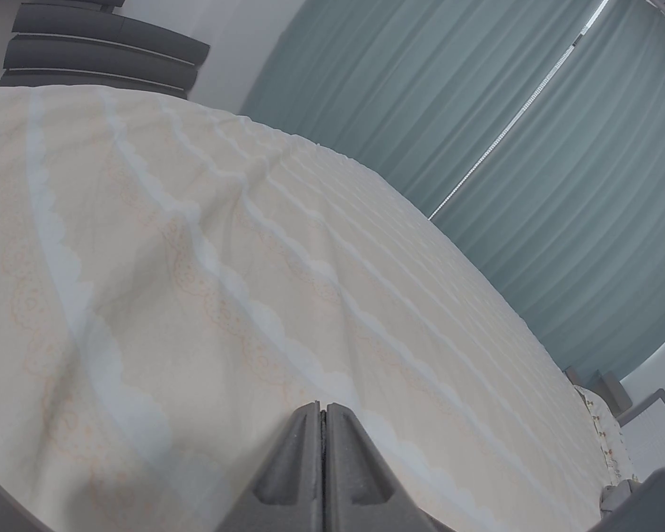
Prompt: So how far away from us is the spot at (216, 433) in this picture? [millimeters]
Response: Around 70 mm

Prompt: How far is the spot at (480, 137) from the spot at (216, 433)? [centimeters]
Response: Around 152.6 cm

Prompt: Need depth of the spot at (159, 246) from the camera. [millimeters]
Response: Around 110 mm

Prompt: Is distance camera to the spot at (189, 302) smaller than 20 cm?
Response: Yes

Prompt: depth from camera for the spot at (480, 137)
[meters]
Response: Around 1.114 m

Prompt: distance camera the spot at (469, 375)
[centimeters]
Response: Around 21.7 cm

